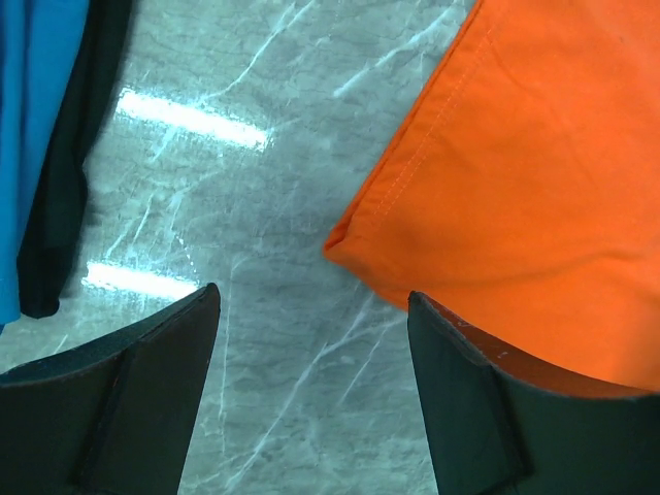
distance from camera to point (155, 458): 0.097 meters.
point (378, 297) observed depth: 0.247 meters.
farther target (point (417, 306), point (368, 233)): Point (368, 233).
point (335, 110) depth estimate: 0.222 meters.
depth to point (203, 124): 0.211 meters.
distance from camera to point (608, 50): 0.244 meters.
Distance (point (155, 458), point (203, 124)): 0.165 meters.
